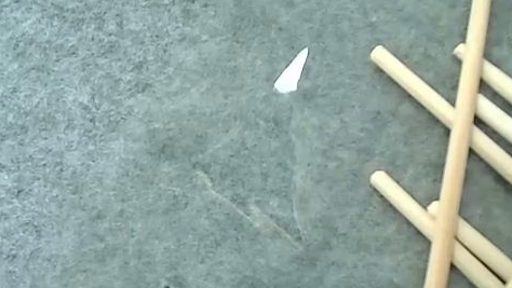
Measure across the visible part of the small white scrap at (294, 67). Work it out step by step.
Actual span ~ 1.6 cm
Edges: (282, 93), (305, 47)
Apparent span = sqrt((305 - 282)**2 + (93 - 47)**2) = 51 px
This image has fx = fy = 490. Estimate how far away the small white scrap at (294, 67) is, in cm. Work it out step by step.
Depth = focal length * actual span / apparent span = 490 * 1.6 / 51 = 15.4 cm
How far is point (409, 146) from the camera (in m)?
0.147
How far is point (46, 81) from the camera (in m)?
0.169
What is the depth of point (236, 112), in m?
0.155
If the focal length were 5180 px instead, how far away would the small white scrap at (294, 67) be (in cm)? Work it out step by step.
Depth = focal length * actual span / apparent span = 5180 * 1.6 / 51 = 162.5 cm
